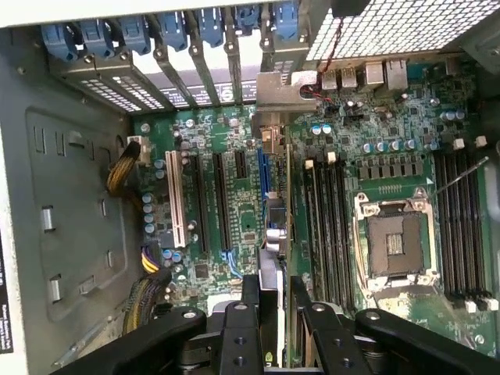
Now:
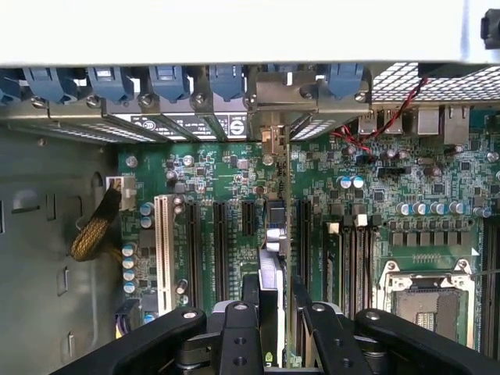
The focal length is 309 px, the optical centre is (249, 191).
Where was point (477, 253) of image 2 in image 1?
[432, 182]
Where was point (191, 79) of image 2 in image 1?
[188, 36]
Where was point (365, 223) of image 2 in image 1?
[334, 159]
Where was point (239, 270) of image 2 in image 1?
[237, 210]
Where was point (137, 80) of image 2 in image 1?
[152, 40]
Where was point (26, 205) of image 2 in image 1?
[77, 141]
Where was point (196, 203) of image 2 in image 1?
[199, 156]
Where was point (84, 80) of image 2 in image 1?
[117, 42]
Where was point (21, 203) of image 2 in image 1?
[74, 139]
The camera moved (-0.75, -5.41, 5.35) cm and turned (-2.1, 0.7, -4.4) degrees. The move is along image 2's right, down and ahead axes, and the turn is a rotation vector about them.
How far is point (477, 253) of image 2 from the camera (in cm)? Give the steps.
Match in image 1: (432, 182)
Lens distortion: small
With the camera's turn undone = (432, 182) rotated by (2.1, -0.7, 4.4) degrees = (428, 185)
Disparity in y = 185 − 253 = -68 px
Pixels from centre = 185 − 191 = -6 px
Depth = (focal length × move down − pixels from centre × move ahead) / disparity = (309 × (-5.41) − (-6) × 5.35) / (-68) = (-1671.69 − (-32.1)) / (-68) = -1639.59 / (-68) = 24.1 cm
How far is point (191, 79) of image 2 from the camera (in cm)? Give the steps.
Match in image 1: (188, 36)
Lens distortion: small
With the camera's turn undone = (188, 36) rotated by (2.1, -0.7, 4.4) degrees = (196, 17)
Disparity in y = 17 − 79 = -62 px
Pixels from centre = 17 − 191 = -174 px
Depth = (focal length × move down − pixels from centre × move ahead) / disparity = (309 × (-5.41) − (-174) × 5.35) / (-62) = (-1671.69 − (-930.9)) / (-62) = -740.79 / (-62) = 11.9 cm
